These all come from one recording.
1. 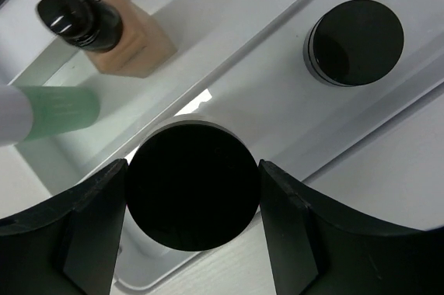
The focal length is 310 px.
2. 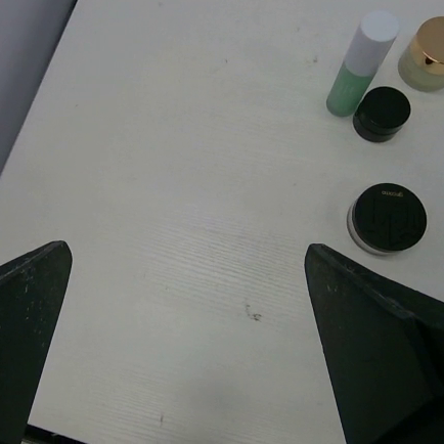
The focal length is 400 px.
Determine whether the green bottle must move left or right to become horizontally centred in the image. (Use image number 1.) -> Right.
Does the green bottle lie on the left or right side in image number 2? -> Right.
